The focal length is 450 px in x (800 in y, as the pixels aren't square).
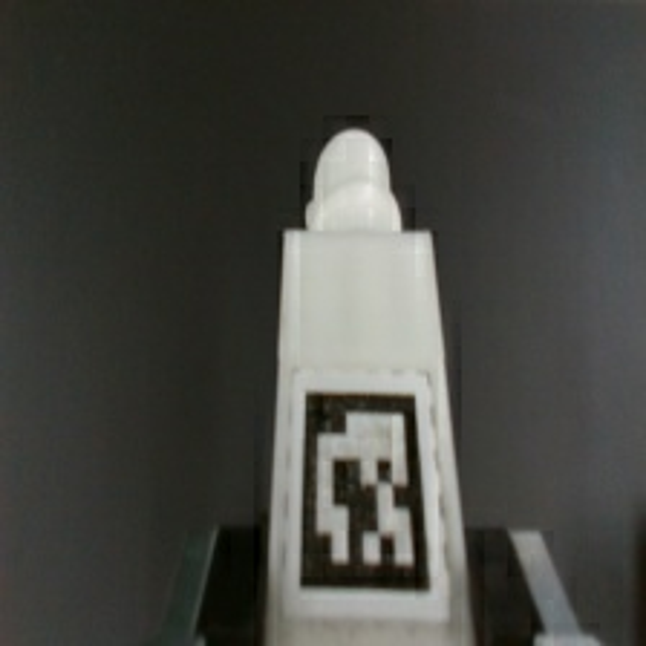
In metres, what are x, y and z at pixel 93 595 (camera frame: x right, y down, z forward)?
(-0.102, 0.068, 0.199)

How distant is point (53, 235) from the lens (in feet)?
0.699

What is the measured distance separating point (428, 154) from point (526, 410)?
0.079m

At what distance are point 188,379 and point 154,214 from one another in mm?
47

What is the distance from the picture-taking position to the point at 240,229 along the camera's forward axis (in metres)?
0.214

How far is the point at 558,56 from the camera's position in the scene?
21.7 cm

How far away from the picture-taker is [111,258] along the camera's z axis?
0.213 m

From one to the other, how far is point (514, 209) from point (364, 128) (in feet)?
0.238

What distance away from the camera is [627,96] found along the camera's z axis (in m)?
0.214

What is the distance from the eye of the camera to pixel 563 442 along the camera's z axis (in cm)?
20.1

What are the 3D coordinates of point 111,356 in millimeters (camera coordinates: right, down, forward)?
(-99, 10, 209)

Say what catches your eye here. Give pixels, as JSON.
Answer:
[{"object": "white leg block", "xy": [359, 347]}]

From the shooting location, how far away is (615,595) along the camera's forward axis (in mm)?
194

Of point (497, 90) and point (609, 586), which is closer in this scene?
point (609, 586)

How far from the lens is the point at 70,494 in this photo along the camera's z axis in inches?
7.99
